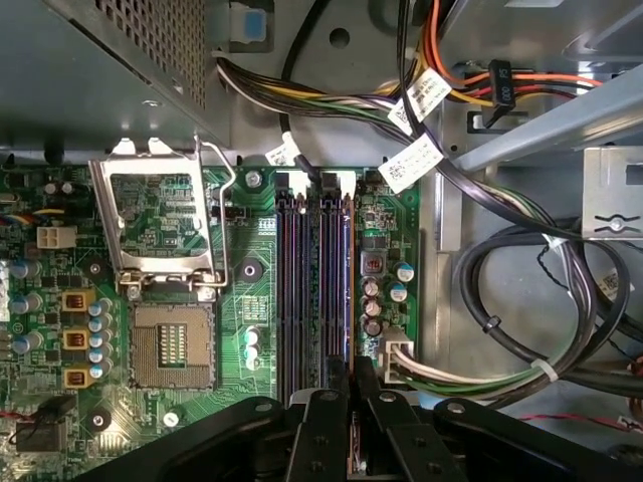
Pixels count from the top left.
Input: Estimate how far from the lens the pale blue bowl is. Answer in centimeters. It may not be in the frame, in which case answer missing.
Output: missing
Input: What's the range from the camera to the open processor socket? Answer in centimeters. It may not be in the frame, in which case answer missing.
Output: Roughly 19.1 centimeters.
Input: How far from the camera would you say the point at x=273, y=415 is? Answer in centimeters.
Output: Roughly 10.0 centimeters.
